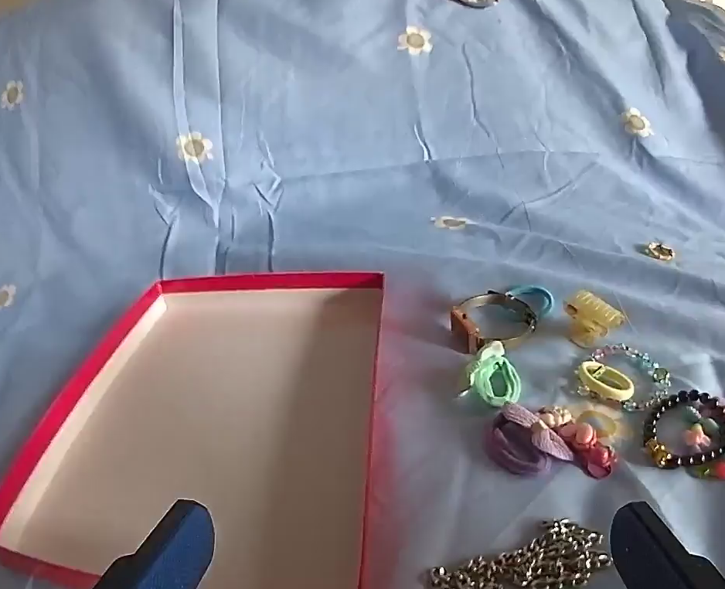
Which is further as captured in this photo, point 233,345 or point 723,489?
point 233,345

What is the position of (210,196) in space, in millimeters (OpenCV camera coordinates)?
(-183, -121, 548)

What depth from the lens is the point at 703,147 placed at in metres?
0.56

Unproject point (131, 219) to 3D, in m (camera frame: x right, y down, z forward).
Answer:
(-0.286, -0.101, 0.539)

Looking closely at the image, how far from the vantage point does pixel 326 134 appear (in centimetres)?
57.9

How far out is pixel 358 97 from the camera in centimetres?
58.4

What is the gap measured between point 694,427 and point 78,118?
721 millimetres

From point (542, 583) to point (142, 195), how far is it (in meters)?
0.57

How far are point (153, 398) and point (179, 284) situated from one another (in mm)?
135

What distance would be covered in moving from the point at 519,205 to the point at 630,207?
0.483 ft

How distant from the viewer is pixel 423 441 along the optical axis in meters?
0.25

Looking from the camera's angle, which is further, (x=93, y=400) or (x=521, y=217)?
(x=521, y=217)

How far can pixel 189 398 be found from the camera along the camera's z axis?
0.30 metres

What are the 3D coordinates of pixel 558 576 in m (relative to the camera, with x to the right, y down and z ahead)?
(0.081, 0.116, 0.162)

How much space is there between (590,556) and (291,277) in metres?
0.31

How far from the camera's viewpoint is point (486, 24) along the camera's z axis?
58.9 cm

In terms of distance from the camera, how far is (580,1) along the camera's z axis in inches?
23.50

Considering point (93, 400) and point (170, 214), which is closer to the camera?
point (93, 400)

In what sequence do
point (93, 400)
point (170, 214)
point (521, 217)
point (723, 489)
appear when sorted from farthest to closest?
point (170, 214)
point (521, 217)
point (93, 400)
point (723, 489)

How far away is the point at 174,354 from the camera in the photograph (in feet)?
1.16

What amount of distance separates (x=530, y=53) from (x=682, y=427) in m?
0.56

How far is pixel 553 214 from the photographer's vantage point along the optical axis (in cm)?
50.4

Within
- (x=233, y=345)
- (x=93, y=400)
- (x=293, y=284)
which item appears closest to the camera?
(x=93, y=400)
